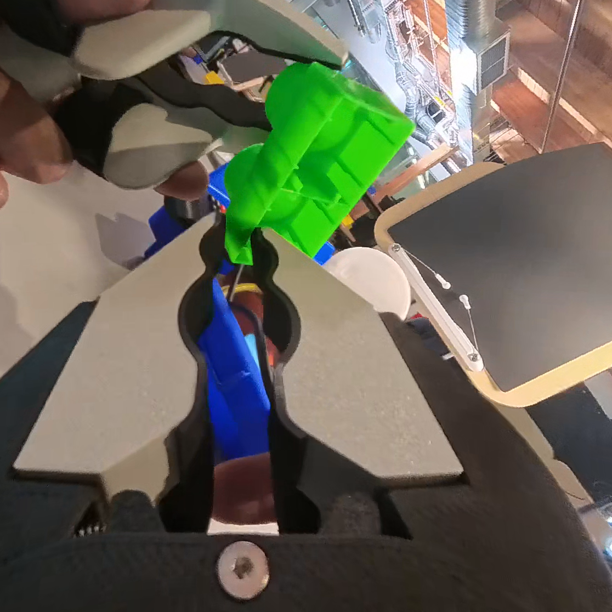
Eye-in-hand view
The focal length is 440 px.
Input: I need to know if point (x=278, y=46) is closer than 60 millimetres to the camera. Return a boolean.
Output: false
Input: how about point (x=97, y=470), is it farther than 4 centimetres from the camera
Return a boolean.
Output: true
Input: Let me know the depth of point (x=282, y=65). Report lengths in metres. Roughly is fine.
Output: around 2.24 metres
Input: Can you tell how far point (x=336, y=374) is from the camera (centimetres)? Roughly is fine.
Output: around 8 centimetres
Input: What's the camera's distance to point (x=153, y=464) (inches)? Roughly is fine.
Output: around 3 inches
